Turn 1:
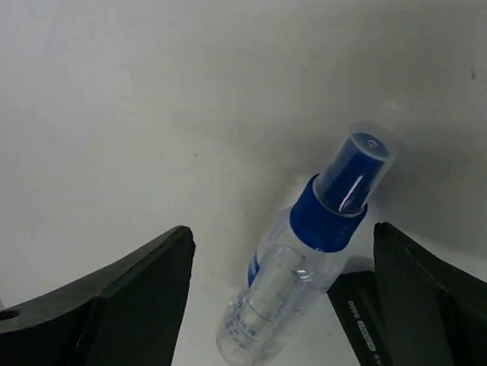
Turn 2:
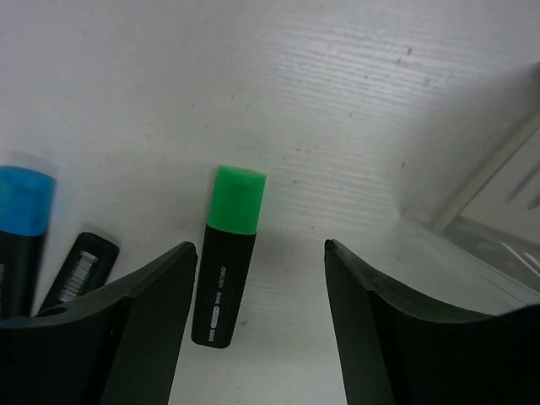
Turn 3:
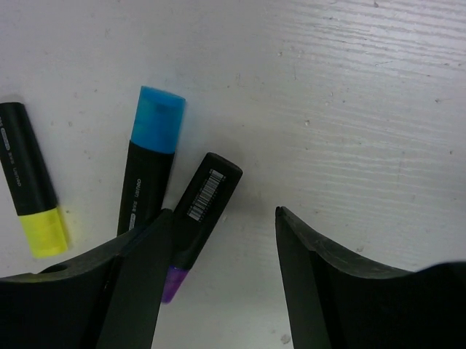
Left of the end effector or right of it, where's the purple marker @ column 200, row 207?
left
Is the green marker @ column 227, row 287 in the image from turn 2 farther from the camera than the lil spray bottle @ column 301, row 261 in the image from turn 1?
Yes.
